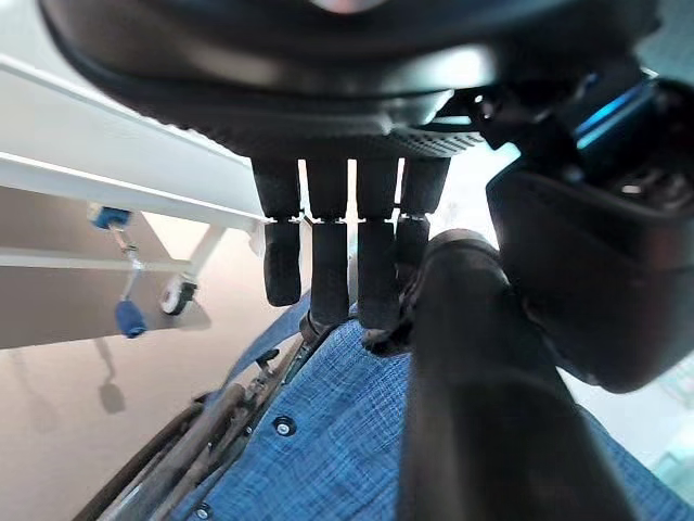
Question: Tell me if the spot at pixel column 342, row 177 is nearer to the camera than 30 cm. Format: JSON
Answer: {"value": true}

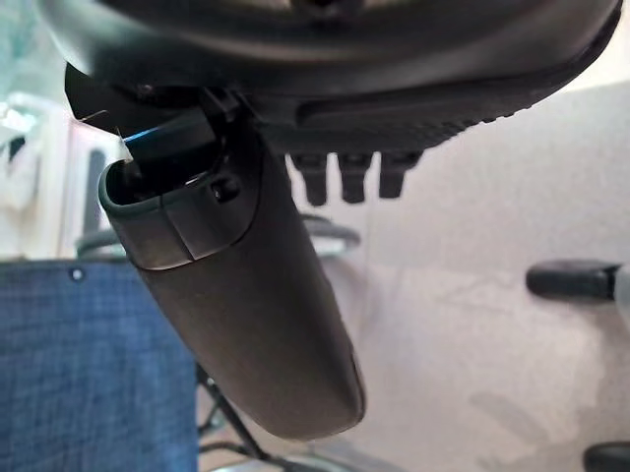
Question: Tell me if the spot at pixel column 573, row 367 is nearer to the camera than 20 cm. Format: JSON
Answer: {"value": false}

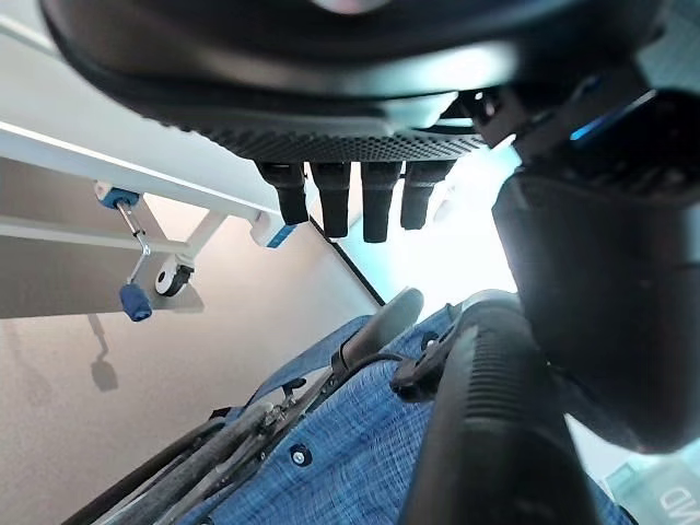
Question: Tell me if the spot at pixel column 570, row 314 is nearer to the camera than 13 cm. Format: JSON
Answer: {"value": true}

